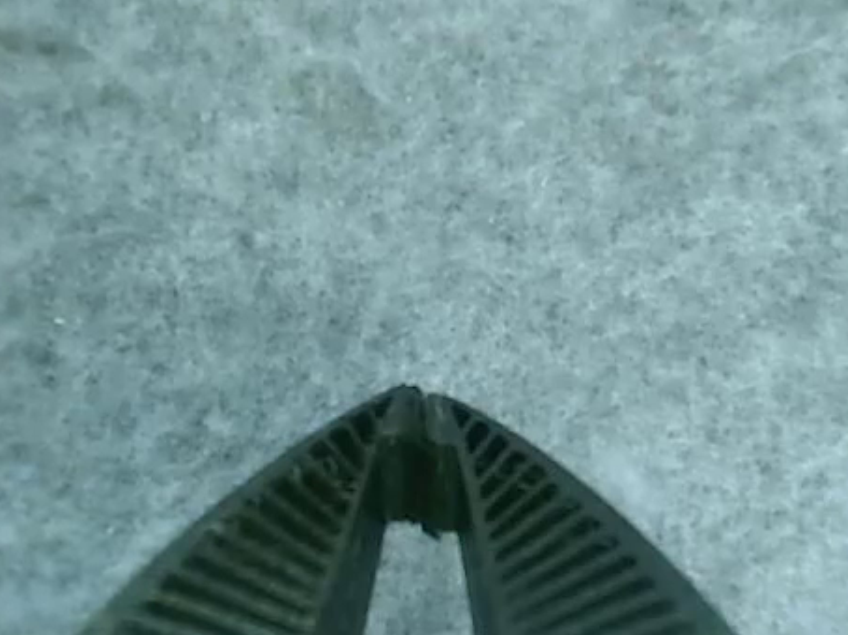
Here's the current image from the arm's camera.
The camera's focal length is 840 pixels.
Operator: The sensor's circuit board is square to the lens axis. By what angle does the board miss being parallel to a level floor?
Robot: approx. 6 degrees
